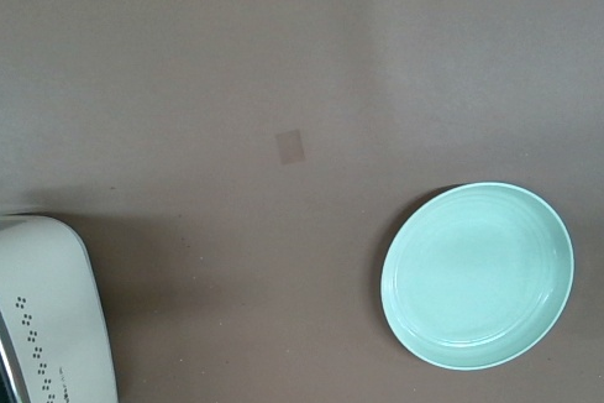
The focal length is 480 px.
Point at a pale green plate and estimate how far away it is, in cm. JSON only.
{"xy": [479, 266], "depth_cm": 49.6}
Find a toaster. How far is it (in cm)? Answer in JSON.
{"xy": [5, 381], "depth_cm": 31.6}
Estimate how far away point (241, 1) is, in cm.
42.5
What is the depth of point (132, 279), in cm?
48.9
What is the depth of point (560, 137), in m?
0.470
